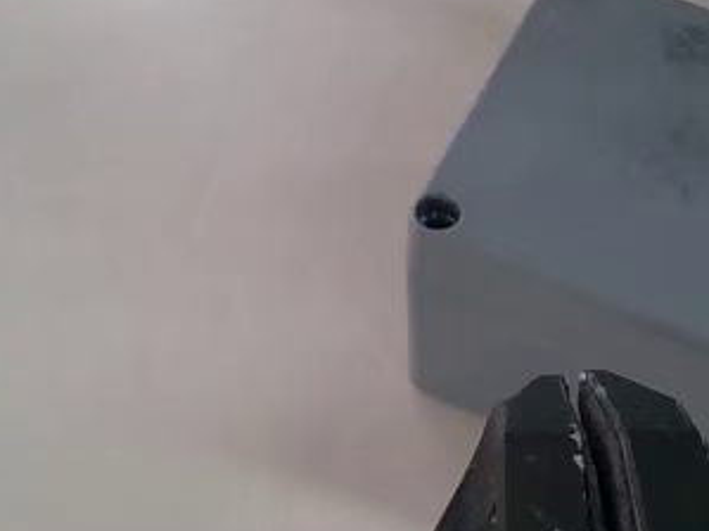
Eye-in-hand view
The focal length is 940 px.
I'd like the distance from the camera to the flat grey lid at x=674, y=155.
The flat grey lid at x=674, y=155 sits about 149 millimeters away.
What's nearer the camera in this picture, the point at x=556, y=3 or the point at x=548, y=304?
The point at x=548, y=304, it seems.
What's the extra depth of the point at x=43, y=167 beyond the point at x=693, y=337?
It's 89 millimeters deeper.
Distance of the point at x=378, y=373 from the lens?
Depth: 182 millimeters.
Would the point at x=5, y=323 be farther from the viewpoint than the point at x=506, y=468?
yep
